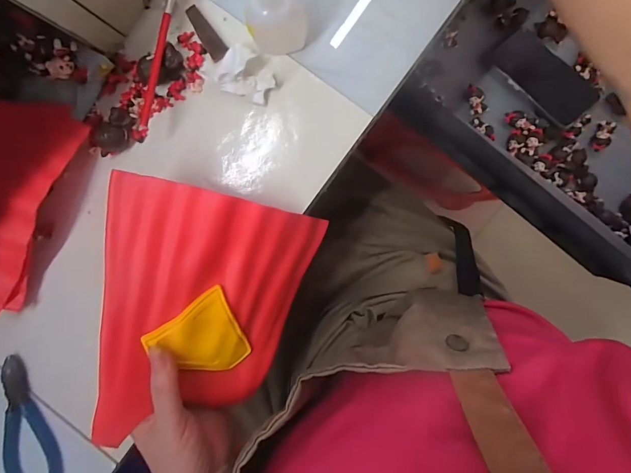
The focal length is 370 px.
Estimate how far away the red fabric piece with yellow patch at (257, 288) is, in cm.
30.3
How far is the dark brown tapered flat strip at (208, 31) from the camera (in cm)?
31.8
